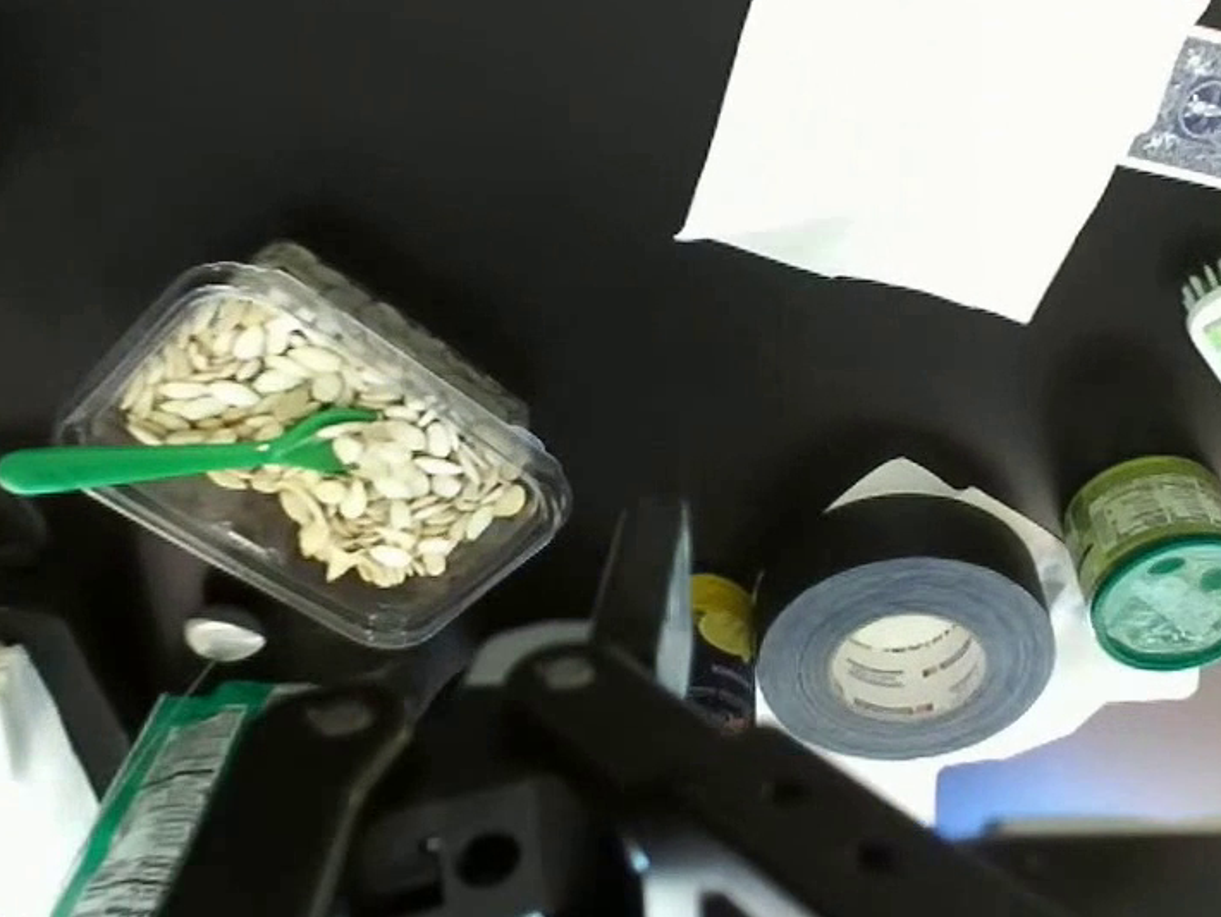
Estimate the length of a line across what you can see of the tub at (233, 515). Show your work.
Physical size ≈ 18.0 cm
Edges: (130, 329), (502, 577)
Apparent size = sqrt((502 - 130)^2 + (577 - 329)^2) = 447 px
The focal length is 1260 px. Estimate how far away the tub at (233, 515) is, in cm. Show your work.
Depth = focal length * physical size / apparent size = 1260 * 18.0 / 447 = 50.7 cm
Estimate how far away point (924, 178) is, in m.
0.522
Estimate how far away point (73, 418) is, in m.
0.509
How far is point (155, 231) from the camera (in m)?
0.529
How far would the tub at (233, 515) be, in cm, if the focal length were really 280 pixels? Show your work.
Depth = focal length * physical size / apparent size = 280 * 18.0 / 447 = 11.3 cm
